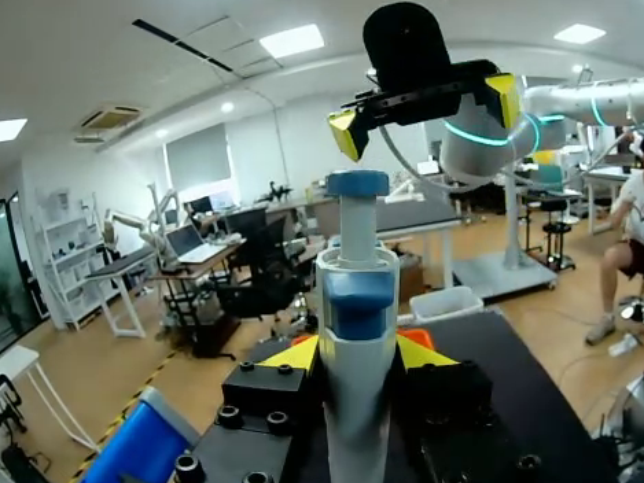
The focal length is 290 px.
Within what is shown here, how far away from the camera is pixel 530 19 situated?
190.2cm

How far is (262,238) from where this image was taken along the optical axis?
214.4 cm

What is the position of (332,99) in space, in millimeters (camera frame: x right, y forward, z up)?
(151, 4793, 2540)

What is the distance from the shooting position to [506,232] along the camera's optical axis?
330.0 centimetres

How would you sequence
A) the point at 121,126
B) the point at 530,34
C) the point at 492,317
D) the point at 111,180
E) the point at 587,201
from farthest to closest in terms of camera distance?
the point at 111,180
the point at 121,126
the point at 587,201
the point at 530,34
the point at 492,317

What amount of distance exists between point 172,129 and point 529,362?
18.601 ft

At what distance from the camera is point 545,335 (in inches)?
54.13

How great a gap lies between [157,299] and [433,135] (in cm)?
522.8

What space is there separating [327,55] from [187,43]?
1869 millimetres

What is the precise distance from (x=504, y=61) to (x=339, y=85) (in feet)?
9.202

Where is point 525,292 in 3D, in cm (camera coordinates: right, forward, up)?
(160.0, 189.3, -43.5)

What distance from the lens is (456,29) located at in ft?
8.122

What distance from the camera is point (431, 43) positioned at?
0.605 feet

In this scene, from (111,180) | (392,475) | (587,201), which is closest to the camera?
(392,475)

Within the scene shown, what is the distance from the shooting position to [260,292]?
5.614ft

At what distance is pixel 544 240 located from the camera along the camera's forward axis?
8.740 ft

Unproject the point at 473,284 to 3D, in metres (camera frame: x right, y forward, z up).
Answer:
(1.199, 2.099, -0.360)

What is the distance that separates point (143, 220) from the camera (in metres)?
2.417

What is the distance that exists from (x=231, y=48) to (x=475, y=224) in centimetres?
403.4

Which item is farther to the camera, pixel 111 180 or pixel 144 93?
pixel 111 180

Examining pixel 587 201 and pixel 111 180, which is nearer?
pixel 587 201

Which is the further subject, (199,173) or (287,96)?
(199,173)

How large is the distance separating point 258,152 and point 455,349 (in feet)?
17.492
